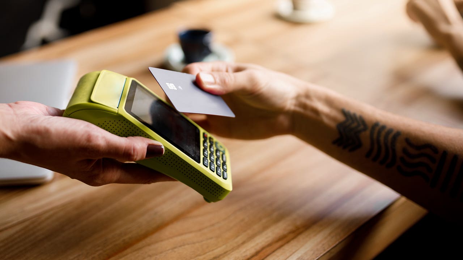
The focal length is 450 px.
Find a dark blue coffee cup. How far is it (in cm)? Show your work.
Location: (195, 44)
Edges: (190, 63), (199, 29)
Span in pixels = √((199 − 190)² + (63 − 29)²) = 35 px
True span ≈ 5.7 cm
Depth = focal length × true span ÷ span in pixels = 450 × 5.7 ÷ 35 = 73.3 cm
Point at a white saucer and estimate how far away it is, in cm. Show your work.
Location: (179, 56)
Edges: (165, 58), (233, 52)
Span in pixels = √((233 − 165)² + (58 − 52)²) = 68 px
True span ≈ 11.6 cm
Depth = focal length × true span ÷ span in pixels = 450 × 11.6 ÷ 68 = 76.8 cm
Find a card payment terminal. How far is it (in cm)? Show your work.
Location: (154, 124)
Edges: (80, 80), (230, 182)
Span in pixels = √((230 − 80)² + (182 − 80)²) = 181 px
True span ≈ 19.0 cm
Depth = focal length × true span ÷ span in pixels = 450 × 19.0 ÷ 181 = 47.2 cm
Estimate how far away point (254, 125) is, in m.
0.621
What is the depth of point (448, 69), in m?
0.792
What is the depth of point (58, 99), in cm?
62.3
